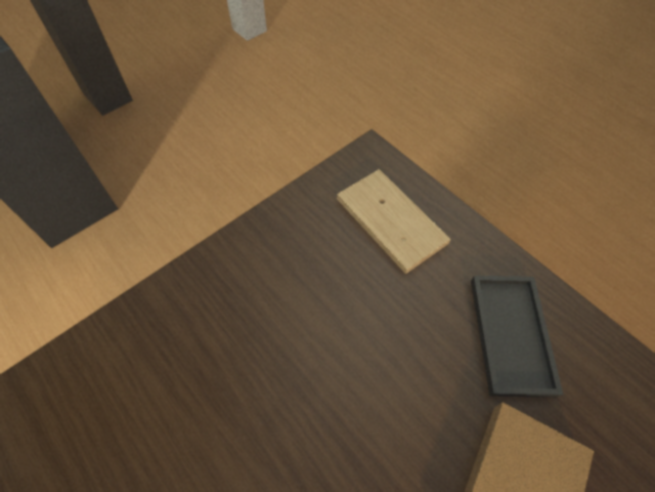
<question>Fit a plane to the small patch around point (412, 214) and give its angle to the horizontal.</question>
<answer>Roughly 0°.</answer>
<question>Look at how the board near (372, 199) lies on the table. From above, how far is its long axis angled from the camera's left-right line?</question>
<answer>Roughly 54°.</answer>
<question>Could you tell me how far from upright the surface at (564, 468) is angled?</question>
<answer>Roughly 90°.</answer>
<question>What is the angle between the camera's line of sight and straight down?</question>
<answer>Roughly 31°.</answer>
